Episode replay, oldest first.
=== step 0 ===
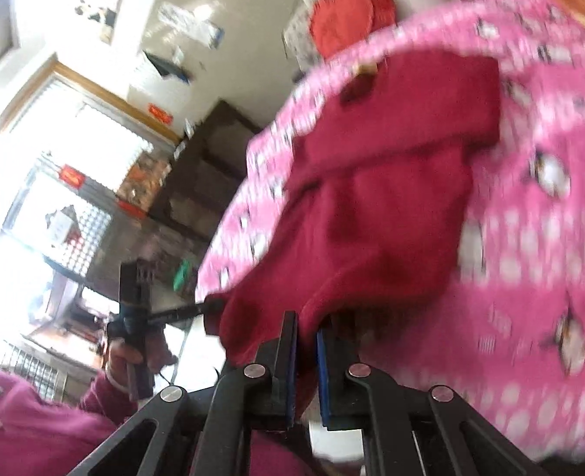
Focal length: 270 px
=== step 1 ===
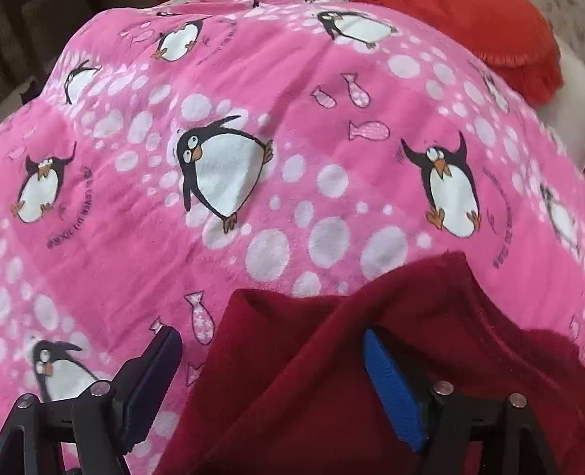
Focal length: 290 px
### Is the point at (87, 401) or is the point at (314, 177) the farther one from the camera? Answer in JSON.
{"estimate": "point at (314, 177)"}

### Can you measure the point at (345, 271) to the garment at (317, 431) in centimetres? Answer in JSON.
{"estimate_cm": 6.6}

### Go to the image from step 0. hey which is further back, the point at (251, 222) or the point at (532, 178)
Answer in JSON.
{"estimate": "point at (251, 222)"}

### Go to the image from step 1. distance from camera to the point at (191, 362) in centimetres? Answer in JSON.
{"estimate_cm": 11.4}

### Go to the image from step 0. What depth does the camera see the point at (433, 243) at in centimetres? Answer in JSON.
{"estimate_cm": 19.7}

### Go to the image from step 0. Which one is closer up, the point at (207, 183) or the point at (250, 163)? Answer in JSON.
{"estimate": "point at (250, 163)"}

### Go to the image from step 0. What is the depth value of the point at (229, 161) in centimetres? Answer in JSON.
{"estimate_cm": 258.0}

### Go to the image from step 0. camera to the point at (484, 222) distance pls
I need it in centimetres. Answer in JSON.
{"estimate_cm": 18.4}

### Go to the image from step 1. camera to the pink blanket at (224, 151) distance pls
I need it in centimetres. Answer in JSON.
{"estimate_cm": 12.9}

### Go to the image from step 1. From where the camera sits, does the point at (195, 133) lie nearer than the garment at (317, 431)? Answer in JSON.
{"estimate": false}

